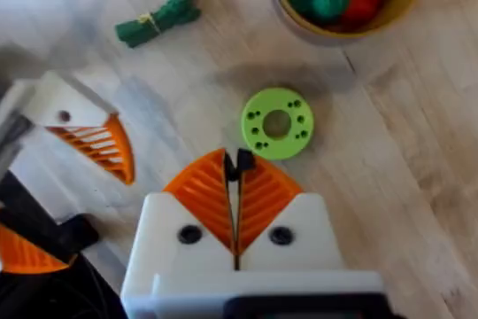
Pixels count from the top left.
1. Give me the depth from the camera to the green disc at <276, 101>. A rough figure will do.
16 inches
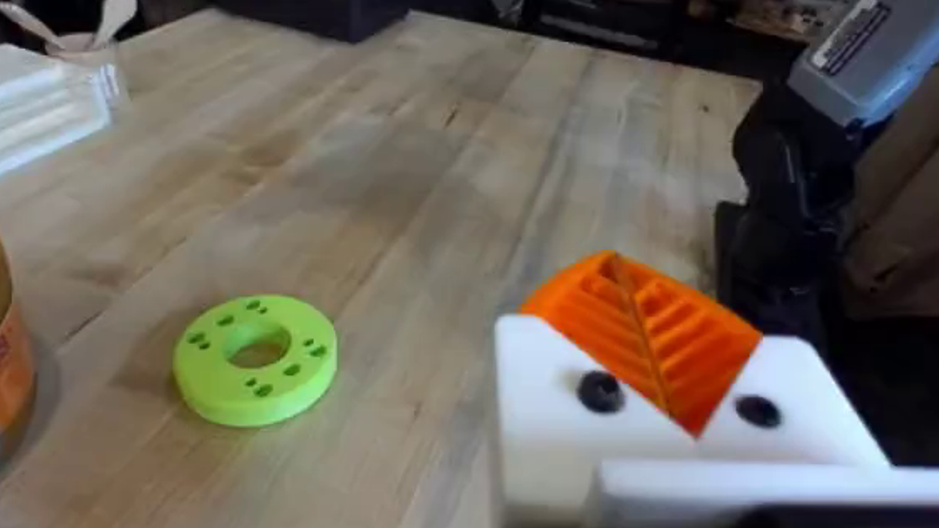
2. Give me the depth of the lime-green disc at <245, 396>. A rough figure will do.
13 inches
